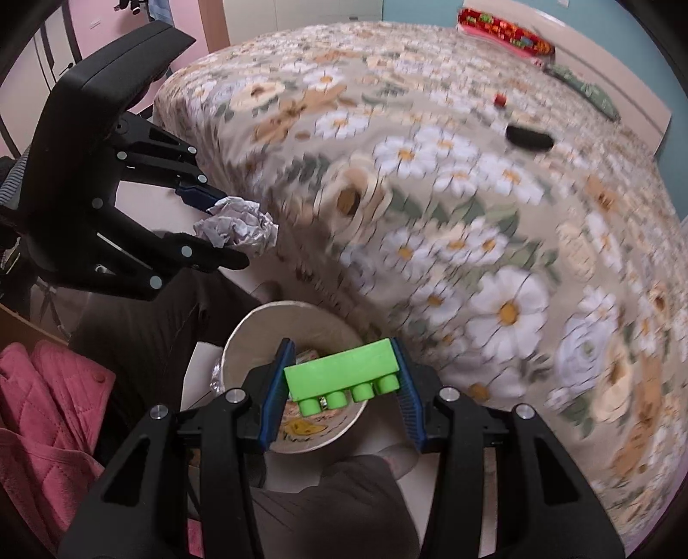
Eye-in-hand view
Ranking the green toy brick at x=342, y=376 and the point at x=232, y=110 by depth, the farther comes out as the point at x=232, y=110.
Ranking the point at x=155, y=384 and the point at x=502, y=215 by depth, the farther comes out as the point at x=155, y=384.
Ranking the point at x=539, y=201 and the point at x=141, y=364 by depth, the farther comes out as the point at x=141, y=364.
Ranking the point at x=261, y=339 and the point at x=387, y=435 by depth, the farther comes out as the point at x=387, y=435.
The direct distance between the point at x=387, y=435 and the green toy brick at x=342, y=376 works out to 0.61 m.
